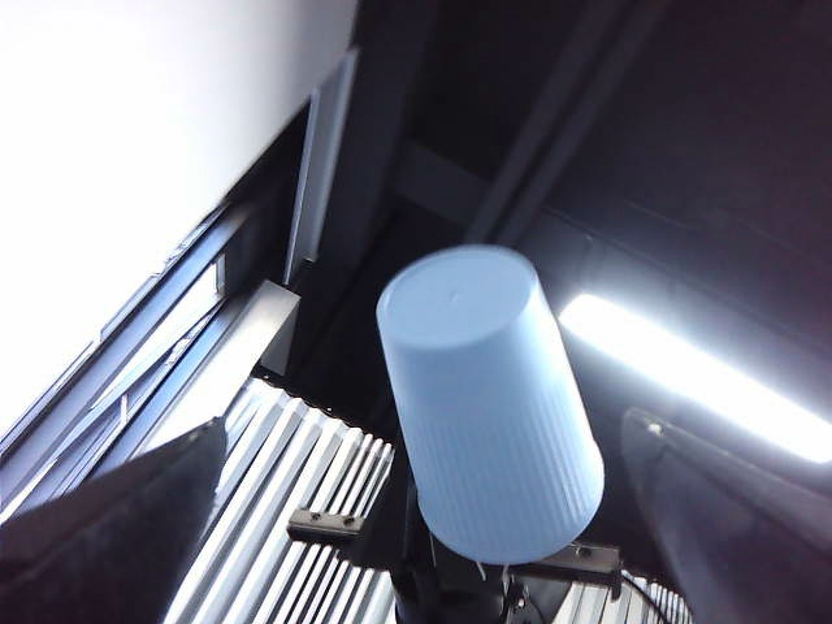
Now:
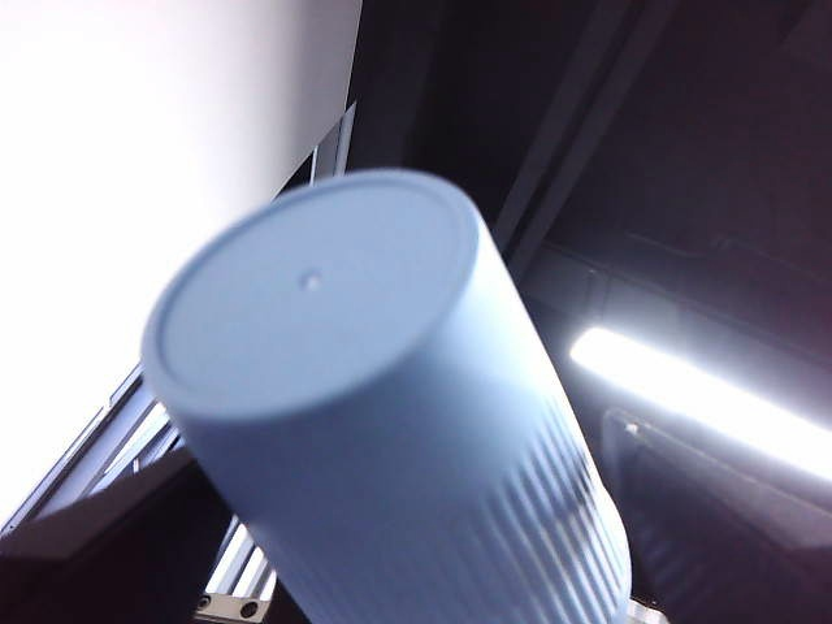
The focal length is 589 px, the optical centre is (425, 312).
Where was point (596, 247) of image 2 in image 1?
[594, 214]
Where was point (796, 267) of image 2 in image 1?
[790, 246]
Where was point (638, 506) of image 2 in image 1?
on the gripper
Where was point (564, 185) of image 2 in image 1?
[567, 148]
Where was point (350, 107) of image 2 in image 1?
[352, 50]
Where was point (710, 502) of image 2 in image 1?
on the gripper
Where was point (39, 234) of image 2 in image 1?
[34, 160]
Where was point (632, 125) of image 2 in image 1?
[640, 90]
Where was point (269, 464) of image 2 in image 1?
moved
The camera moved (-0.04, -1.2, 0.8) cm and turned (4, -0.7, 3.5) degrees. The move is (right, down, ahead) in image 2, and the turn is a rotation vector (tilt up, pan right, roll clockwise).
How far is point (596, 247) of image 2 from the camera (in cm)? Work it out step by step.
Same point in image 1: (594, 214)
Lens distortion: small
Without the rotation = (594, 214) rotated by (-4, 0.7, -3.5) degrees = (595, 245)
Shift in y = 245 - 247 = -2 px, too small to triangulate
Depth by eye ≈ 294.1 cm
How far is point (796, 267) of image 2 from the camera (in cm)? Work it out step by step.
Same point in image 1: (790, 246)
Lens distortion: small
Without the rotation = (790, 246) rotated by (-4, 0.7, -3.5) degrees = (794, 265)
Shift in x = 794 - 796 = -2 px, too small to triangulate
Depth by eye ≈ 260.8 cm
